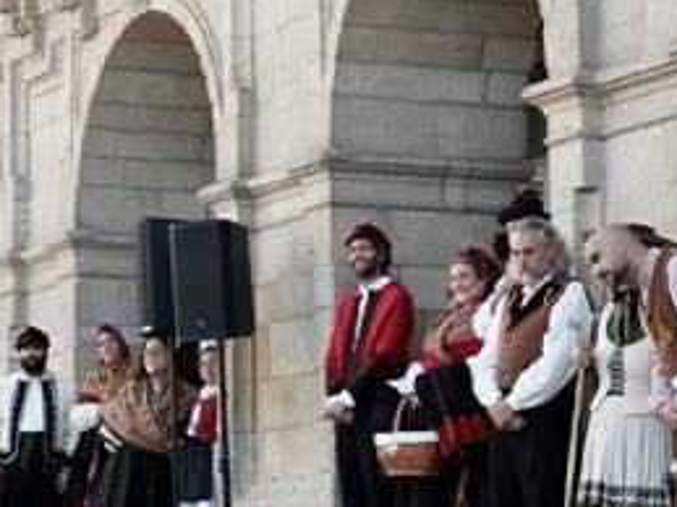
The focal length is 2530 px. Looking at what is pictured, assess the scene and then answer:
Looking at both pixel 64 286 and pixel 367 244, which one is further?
pixel 64 286

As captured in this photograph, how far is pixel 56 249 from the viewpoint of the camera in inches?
647

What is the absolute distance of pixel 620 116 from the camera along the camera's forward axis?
10.6 m

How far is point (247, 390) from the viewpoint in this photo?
13.9 m

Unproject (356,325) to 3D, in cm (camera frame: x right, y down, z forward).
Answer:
(9, 34, 1218)

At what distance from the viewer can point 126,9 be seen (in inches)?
614

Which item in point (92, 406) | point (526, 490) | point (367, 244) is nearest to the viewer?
point (526, 490)

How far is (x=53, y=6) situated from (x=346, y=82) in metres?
4.14

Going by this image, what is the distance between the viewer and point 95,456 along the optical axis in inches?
572

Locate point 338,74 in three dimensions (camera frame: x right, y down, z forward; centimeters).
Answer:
(0, -92, 1302)

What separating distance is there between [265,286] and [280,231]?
0.33m

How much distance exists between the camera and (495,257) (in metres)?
12.1

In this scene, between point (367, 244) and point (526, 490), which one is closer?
point (526, 490)

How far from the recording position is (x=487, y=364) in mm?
10386

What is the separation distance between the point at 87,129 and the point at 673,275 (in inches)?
301

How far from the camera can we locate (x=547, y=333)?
10072 millimetres

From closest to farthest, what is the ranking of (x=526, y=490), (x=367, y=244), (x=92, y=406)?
(x=526, y=490)
(x=367, y=244)
(x=92, y=406)

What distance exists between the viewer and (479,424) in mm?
11223

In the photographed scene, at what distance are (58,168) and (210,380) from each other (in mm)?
3628

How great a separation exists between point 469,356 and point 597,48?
147 cm

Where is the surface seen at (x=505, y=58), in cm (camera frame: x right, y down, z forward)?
(89, -104, 1344)

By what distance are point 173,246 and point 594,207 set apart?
248 cm
